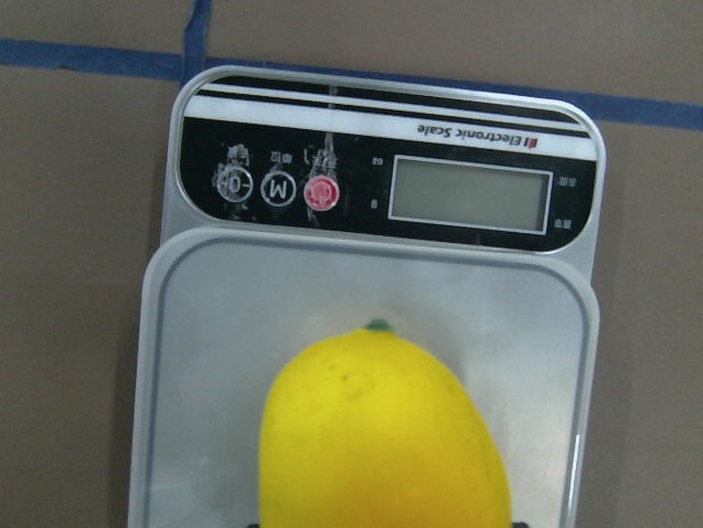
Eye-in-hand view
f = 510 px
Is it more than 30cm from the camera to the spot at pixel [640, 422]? nope
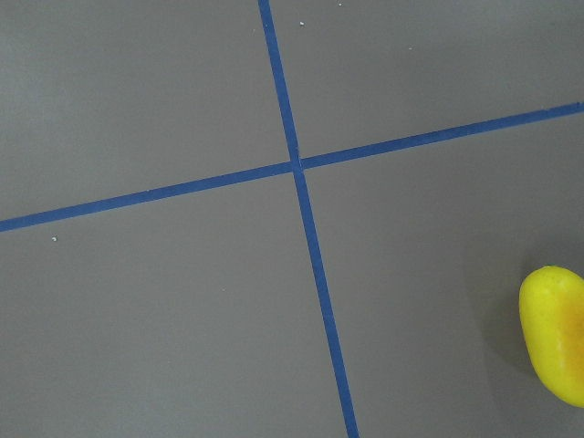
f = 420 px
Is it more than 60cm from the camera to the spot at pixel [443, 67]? nope
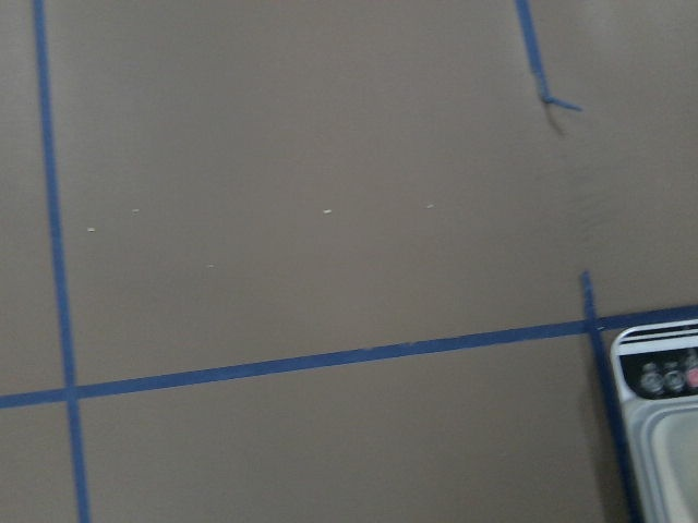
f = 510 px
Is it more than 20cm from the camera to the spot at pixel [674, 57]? yep
